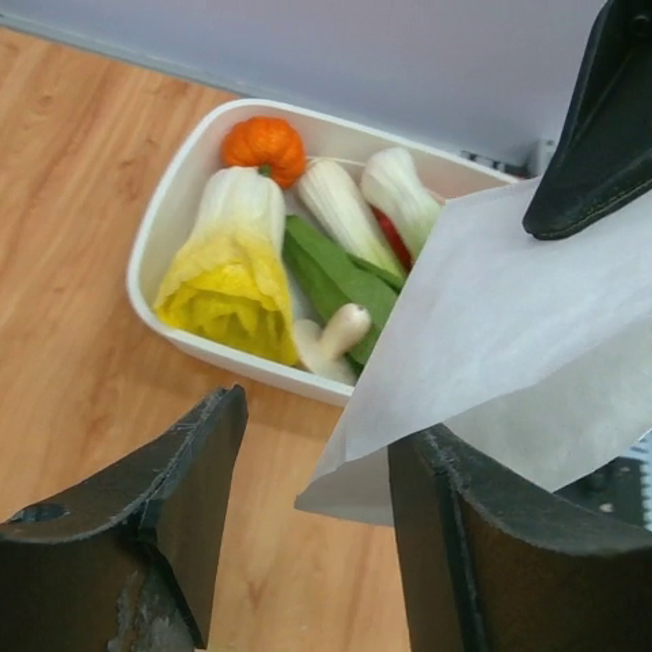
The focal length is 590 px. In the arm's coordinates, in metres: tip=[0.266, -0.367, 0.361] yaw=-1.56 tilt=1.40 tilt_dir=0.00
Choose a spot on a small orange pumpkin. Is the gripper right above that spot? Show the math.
Small orange pumpkin: pixel (262, 146)
Going straight down, the gripper lands at: (262, 572)
Offset right in the picture ≈ -0.021 m
Offset up in the picture ≈ 0.360 m
Picture right, in the arm's axes = (cos(yaw), sin(yaw)) = (cos(-1.56), sin(-1.56)) = (0.011, -1.000)
Picture up, in the arm's axes = (-sin(yaw), cos(yaw)) = (1.000, 0.011)
Move = offset right × picture right + offset up × picture up = -0.021 × (0.011, -1.000) + 0.360 × (1.000, 0.011) = (0.360, 0.025) m
Target = tip + move = (0.266, -0.367) + (0.360, 0.025) = (0.626, -0.342) m
Length of the move = √(0.360² + 0.025²) = 0.361 m
Lined up (within 0.02 m)? 0.361 ≥ 0.02, so no
